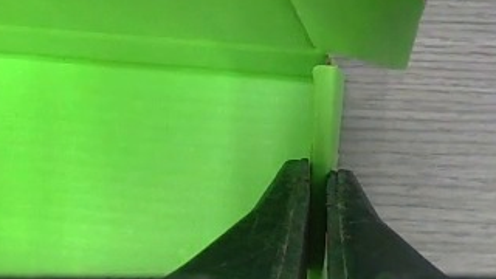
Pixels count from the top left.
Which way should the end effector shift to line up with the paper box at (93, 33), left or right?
left
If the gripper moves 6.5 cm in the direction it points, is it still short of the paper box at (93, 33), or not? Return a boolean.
False
